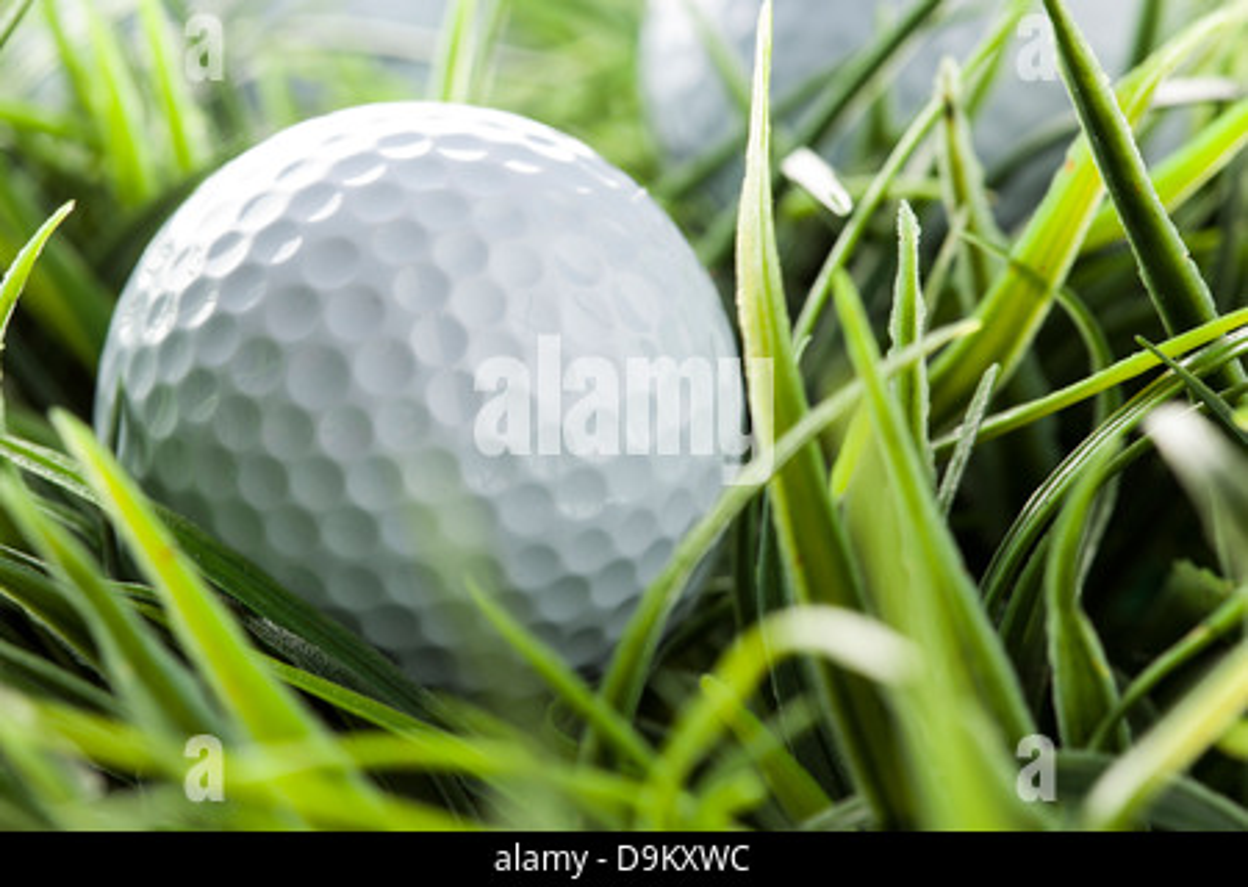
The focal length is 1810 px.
| the sunlit grass blade at pixel x=930, y=613 distance to camera | 9.4 cm |
| the golf ball at pixel x=428, y=381 camera range | 12.4 cm |
| farther from camera (the grass blade at pixel x=212, y=630 vs pixel x=192, y=239) | pixel x=192, y=239 |
| depth reading for pixel x=436, y=494 | 12.4 cm |
| pixel x=328, y=347 depth estimate | 12.6 cm |
| spatial distance the sunlit grass blade at pixel x=930, y=613 to pixel x=436, y=494 | 4.2 cm |
| pixel x=284, y=270 z-depth | 12.9 cm |
